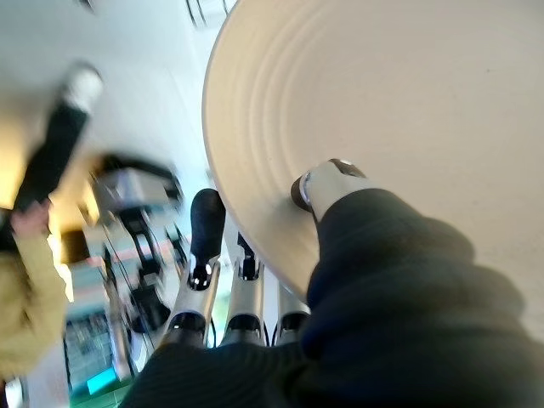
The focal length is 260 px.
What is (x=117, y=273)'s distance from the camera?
1.386 metres

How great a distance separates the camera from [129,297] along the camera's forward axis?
130.2 centimetres

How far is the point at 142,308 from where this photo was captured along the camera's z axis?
4.115 feet

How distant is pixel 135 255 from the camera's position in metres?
1.422

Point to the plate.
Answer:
(408, 118)

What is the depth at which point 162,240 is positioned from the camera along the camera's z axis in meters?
1.502

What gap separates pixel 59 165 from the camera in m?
0.945

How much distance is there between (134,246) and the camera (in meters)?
1.444

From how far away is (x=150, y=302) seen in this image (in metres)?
1.280
